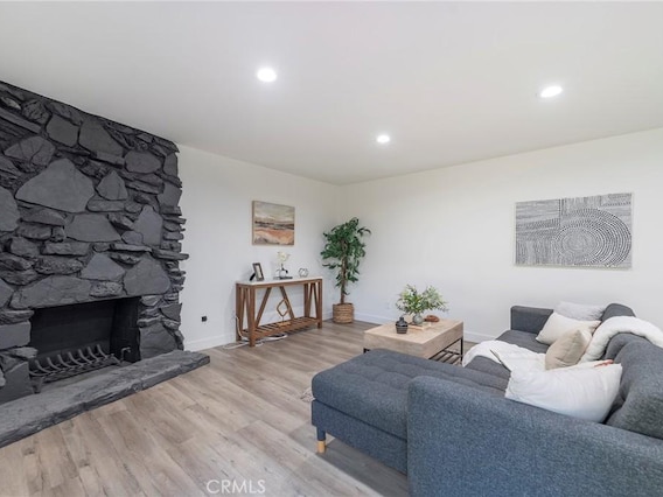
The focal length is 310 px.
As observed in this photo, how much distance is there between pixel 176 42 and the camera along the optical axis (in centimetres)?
185

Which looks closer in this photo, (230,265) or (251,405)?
(251,405)

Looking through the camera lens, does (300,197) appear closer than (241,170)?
No

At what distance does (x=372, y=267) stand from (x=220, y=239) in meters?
2.66

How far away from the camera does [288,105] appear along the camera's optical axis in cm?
266

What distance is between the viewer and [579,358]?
6.80 feet

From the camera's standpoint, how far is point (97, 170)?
9.34 ft

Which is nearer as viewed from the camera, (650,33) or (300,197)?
(650,33)

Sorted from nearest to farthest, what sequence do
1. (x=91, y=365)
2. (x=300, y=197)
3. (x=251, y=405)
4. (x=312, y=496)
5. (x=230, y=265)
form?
(x=312, y=496) → (x=251, y=405) → (x=91, y=365) → (x=230, y=265) → (x=300, y=197)

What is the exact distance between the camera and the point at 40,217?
8.01ft

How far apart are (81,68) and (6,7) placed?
53 cm

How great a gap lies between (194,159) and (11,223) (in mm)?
1903

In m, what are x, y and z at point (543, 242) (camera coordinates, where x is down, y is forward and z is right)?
(-0.08, 3.87, 2.57)

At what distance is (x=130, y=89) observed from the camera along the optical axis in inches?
93.8

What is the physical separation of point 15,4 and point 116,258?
2.02 meters

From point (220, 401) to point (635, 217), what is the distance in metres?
4.47

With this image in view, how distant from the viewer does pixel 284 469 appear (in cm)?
177

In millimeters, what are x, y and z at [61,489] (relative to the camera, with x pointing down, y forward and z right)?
(1263, 1585, -1419)

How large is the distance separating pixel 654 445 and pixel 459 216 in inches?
151

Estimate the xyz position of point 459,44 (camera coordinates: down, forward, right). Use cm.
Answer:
(-123, 191, 77)

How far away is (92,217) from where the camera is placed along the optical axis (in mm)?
2807

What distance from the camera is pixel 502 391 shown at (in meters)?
1.88

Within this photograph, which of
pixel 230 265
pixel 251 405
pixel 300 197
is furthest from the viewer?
pixel 300 197
